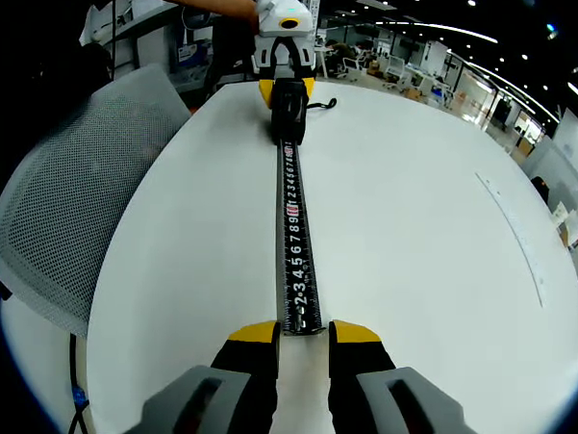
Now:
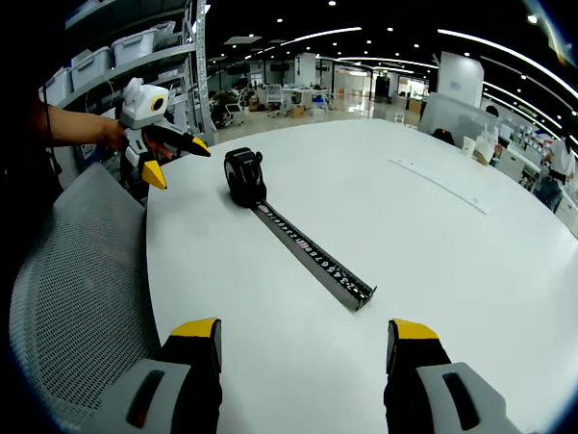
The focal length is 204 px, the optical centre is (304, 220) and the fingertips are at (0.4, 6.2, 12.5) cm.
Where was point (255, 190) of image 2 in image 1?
[287, 126]
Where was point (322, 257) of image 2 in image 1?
[300, 239]
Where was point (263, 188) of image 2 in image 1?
[300, 128]
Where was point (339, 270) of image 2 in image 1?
[304, 269]
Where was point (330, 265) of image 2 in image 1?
[301, 255]
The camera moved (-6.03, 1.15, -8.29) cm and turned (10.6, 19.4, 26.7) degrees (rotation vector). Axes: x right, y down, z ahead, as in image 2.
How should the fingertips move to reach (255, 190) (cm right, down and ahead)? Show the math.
In image 1: (287, 126)
Lens distortion: small
Without the rotation = (287, 126) rotated by (-10.6, -19.4, -26.7) degrees = (182, 194)
Disparity in x = 182 − 255 = -73 px
Pixels from centre = 182 − 304 = -122 px
Depth = (focal length × move right − pixels from centre × move ahead) ÷ disparity = (204 × (-6.03) − (-122) × (-8.29)) ÷ (-73) = (-1230.12 − 1011.38) ÷ (-73) = -2241.5 ÷ (-73) = 30.7 cm
Right of the camera ≈ -7.6 cm
Down from the camera ≈ -4.8 cm
From the fingertips = (right, down, depth) − fingertips = (-7.6, -4.8, 30.7) − (0.4, 6.2, 12.5) = (-8.0, -11.0, 18.2) cm
If I closed now, would that point be between the fingertips? no
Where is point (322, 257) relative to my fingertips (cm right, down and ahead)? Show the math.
In image 1: (300, 239)
Lens distortion: small
Without the rotation = (300, 239) rotated by (-10.6, -19.4, -26.7) degrees = (248, 296)
Disparity in x = 248 − 322 = -74 px
Pixels from centre = 248 − 304 = -56 px
Depth = (focal length × move right − pixels from centre × move ahead) ÷ disparity = (204 × (-6.03) − (-56) × (-8.29)) ÷ (-74) = (-1230.12 − 464.24) ÷ (-74) = -1694.36 ÷ (-74) = 22.9 cm
Right of the camera = (x − centre x) × depth ÷ focal length = (322 − 304) × 22.9 ÷ 204 = 2.0 cm
Down from the camera = (y − centre y) × depth ÷ focal length = (257 − 220) × 22.9 ÷ 204 = 4.2 cm
From the fingertips = (right, down, depth) − fingertips = (2.0, 4.2, 22.9) − (0.4, 6.2, 12.5) = (1.6, -2.0, 10.4) cm
If I closed now, would that point be between the fingertips? no
